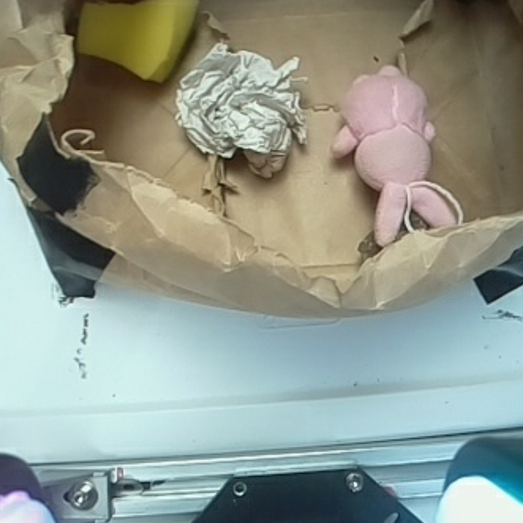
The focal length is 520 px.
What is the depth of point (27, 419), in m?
0.293
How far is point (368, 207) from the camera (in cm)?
28.8
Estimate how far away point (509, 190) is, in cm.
28.4
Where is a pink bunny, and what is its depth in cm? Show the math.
Position in the image: (387, 130)
Edge pixels: (363, 76), (408, 218)
Size in the image = sqrt((408 - 363)^2 + (218 - 76)^2) = 149 px
Actual size ≈ 7.8 cm
Depth = focal length * actual size / size in the image = 520 * 7.8 / 149 = 27.2 cm
